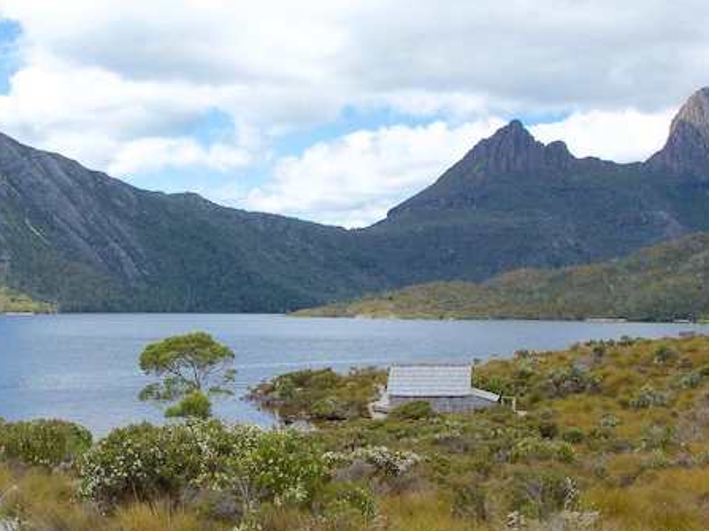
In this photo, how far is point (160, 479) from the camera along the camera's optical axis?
465 inches

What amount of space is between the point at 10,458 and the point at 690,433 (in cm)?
1982

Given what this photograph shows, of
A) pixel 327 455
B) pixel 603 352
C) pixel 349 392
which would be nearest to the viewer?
pixel 327 455

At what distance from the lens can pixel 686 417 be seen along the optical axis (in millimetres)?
25896

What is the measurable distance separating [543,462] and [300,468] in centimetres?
1053

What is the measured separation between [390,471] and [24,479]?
851 centimetres

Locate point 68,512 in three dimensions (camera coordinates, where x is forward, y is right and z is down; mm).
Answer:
(9102, -3644, 3173)

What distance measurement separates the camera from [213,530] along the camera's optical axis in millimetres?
8480

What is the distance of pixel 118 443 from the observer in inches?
479

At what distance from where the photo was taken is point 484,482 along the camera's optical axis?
1465cm

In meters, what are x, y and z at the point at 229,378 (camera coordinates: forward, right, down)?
(69.44, -11.81, 10.66)

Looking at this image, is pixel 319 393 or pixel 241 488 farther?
pixel 319 393

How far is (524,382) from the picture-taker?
47.4 meters

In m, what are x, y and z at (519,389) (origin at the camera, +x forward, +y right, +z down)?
(46.30, 9.46, 7.50)

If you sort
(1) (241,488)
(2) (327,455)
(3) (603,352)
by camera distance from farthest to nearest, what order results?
(3) (603,352) → (2) (327,455) → (1) (241,488)

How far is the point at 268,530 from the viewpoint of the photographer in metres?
7.51

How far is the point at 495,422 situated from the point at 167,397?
3534cm

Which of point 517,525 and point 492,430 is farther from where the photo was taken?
point 492,430

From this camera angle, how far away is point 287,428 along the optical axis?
1297cm

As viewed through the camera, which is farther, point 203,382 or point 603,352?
point 203,382

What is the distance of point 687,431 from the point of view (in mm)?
23173

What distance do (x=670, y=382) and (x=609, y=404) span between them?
2.54 meters

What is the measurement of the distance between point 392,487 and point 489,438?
38.9ft
